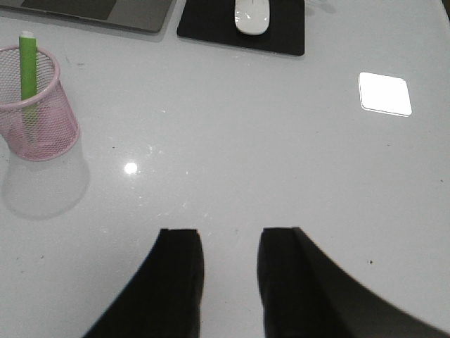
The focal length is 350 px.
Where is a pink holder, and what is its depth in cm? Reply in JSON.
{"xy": [39, 128], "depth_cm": 37.1}
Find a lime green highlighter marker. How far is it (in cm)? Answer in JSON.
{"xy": [27, 40], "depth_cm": 34.9}
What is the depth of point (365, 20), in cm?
63.2
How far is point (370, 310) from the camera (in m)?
0.071
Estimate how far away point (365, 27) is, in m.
0.618
